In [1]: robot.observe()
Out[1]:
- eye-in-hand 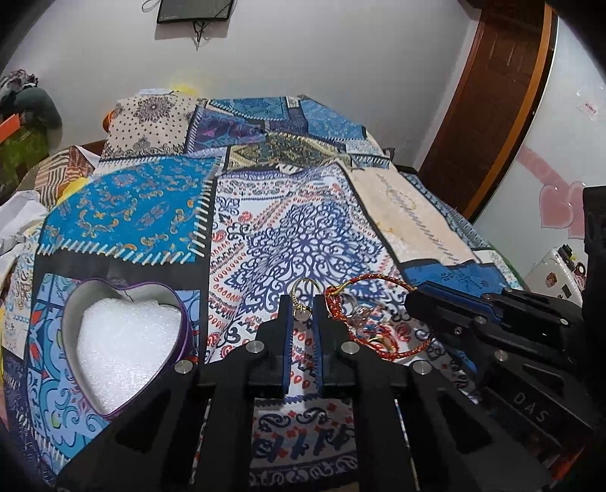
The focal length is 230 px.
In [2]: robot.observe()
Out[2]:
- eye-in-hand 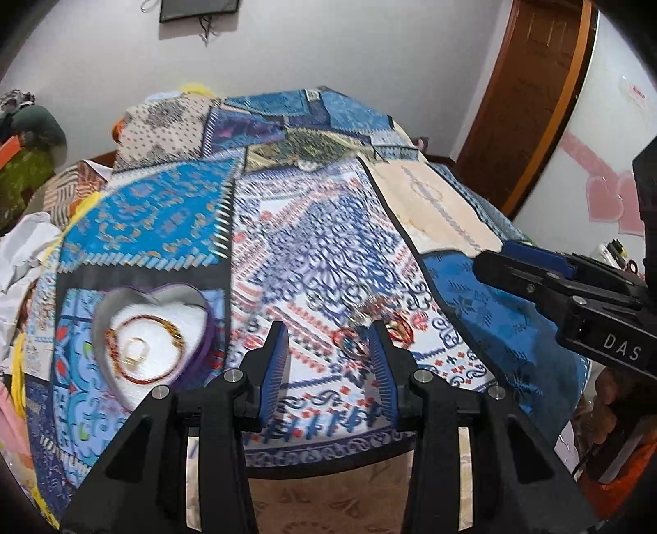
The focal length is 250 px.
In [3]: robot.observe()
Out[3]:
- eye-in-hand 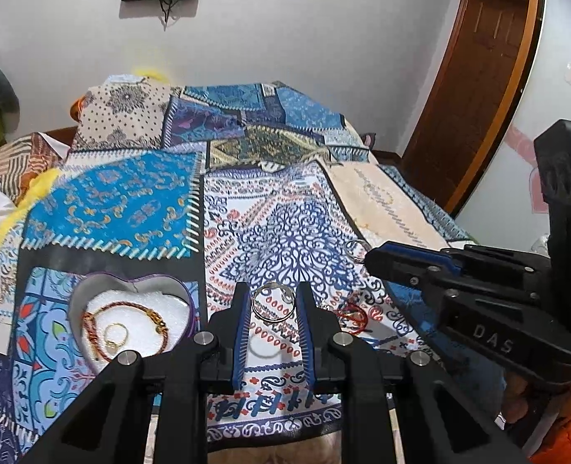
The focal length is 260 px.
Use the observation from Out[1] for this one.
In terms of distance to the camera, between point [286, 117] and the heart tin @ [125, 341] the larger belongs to point [286, 117].
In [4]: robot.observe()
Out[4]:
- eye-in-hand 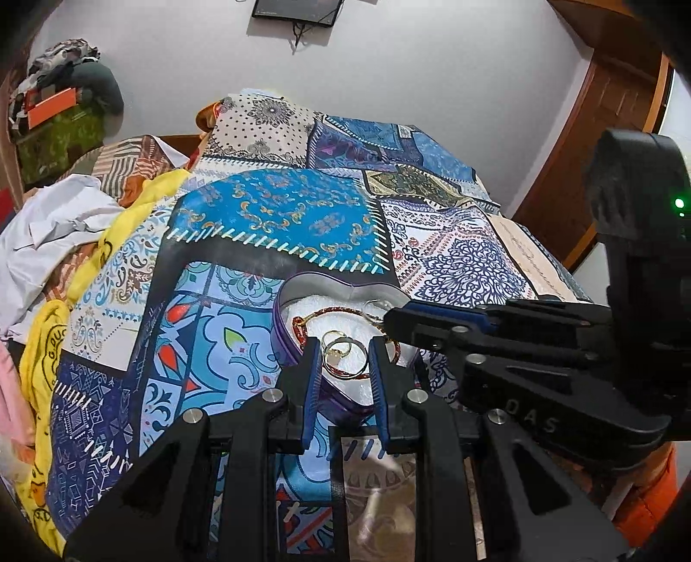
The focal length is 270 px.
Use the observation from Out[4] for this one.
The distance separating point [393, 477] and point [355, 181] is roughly 43.0cm.
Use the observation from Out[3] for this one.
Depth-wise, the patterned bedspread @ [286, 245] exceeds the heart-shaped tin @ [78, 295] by 8.0cm.
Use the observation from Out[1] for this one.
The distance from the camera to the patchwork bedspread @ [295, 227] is 20.3cm.
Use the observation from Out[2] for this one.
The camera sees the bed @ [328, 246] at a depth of 19.6cm.
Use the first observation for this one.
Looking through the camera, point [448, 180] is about 167.3cm away.
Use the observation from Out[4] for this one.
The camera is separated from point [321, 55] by 100.3cm.
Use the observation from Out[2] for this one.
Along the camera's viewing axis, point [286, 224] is 25.2cm out.
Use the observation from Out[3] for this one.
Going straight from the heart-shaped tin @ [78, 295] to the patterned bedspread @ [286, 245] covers 18.3cm.
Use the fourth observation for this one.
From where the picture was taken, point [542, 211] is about 165.5cm away.
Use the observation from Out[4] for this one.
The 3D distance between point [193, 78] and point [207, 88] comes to 11.2cm.
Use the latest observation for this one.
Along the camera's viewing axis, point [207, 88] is 98.5cm out.
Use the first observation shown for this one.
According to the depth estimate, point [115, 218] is 19.0cm from the camera.
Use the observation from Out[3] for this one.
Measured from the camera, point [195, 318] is 17.7cm away.
